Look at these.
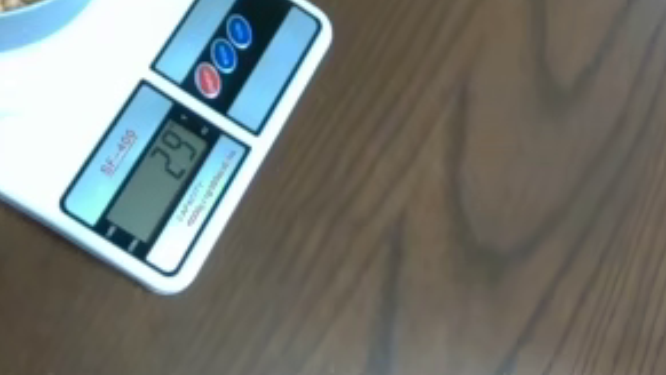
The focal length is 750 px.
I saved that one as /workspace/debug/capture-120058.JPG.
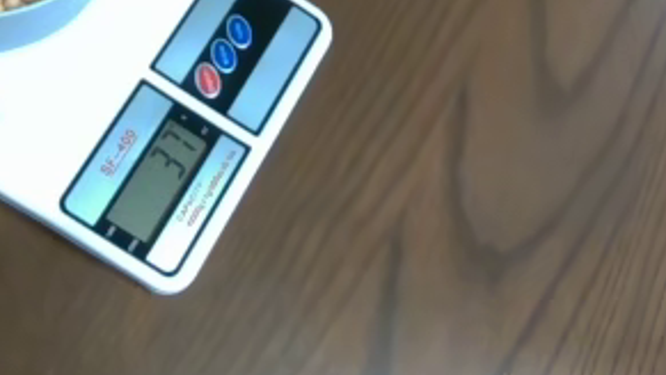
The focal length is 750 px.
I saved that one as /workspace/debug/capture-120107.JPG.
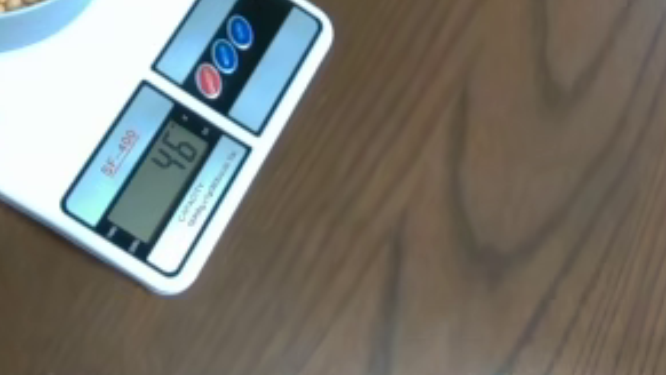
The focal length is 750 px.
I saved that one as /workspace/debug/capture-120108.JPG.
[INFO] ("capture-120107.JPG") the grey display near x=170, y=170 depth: 304 millimetres.
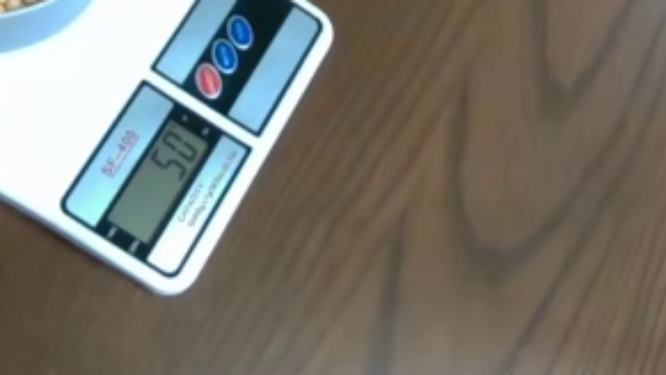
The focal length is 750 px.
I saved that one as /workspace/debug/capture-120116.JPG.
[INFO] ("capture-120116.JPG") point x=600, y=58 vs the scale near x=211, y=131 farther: Point x=600, y=58.
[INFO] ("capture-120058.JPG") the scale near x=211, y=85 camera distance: 322 millimetres.
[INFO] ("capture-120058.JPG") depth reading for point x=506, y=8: 405 millimetres.
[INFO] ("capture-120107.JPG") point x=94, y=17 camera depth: 309 millimetres.
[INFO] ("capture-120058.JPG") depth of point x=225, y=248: 319 millimetres.
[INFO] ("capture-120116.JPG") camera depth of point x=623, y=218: 381 millimetres.
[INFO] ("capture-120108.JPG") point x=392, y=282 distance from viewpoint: 336 millimetres.
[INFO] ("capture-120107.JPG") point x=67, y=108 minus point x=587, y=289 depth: -67 millimetres.
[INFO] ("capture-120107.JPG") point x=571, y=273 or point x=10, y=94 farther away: Point x=571, y=273.
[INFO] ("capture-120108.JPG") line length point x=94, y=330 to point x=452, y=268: 159 millimetres.
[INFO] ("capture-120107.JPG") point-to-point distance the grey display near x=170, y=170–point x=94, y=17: 75 millimetres.
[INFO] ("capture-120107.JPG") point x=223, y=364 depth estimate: 302 millimetres.
